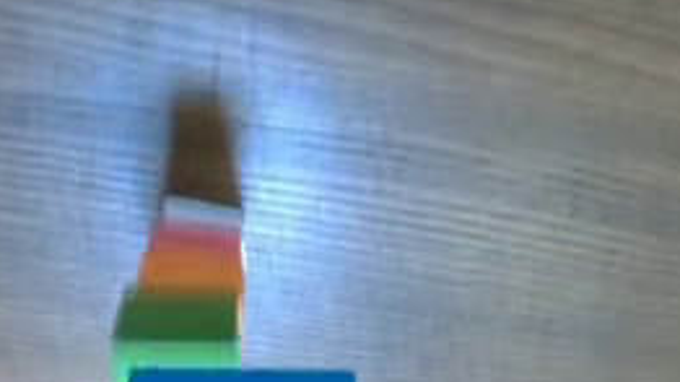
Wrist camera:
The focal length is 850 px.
Operator: Distance of pixel x=670, y=29 from the lens?
Robot: The depth is 26.8 cm.
Operator: Distance of pixel x=437, y=123 from the lens?
Robot: The depth is 26.9 cm.
Operator: Distance of pixel x=528, y=263 from the lens?
Robot: The depth is 28.9 cm.
Operator: Distance of pixel x=507, y=45 from the lens?
Robot: The depth is 26.3 cm.
Operator: Distance of pixel x=587, y=378 from the lens?
Robot: The depth is 30.6 cm.
